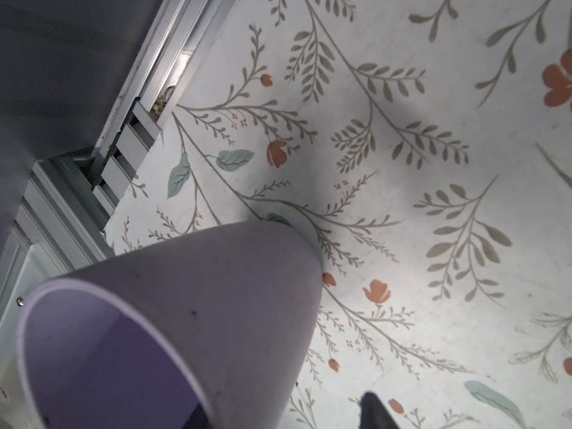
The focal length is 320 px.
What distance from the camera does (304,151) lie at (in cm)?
15.8

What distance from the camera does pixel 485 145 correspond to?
12.6 centimetres

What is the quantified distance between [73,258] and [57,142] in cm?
8.8

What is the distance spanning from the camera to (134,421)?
0.116 meters

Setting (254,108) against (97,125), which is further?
(97,125)

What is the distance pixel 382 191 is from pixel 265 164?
0.061m

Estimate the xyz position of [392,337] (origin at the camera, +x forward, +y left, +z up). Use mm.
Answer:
(158, -53, -58)

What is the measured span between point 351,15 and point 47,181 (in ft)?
0.833

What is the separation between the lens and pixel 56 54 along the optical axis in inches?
8.11

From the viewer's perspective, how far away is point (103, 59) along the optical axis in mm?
228

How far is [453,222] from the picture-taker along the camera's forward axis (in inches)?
5.38

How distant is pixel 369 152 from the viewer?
14.6 cm

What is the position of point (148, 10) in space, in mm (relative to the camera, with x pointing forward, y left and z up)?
(224, 94, 130)

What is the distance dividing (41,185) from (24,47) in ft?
0.363

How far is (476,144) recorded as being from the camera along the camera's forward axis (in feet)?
0.418

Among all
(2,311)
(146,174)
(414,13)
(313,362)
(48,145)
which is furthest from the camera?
(2,311)

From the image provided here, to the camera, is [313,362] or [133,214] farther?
[133,214]

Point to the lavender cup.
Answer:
[176,339]
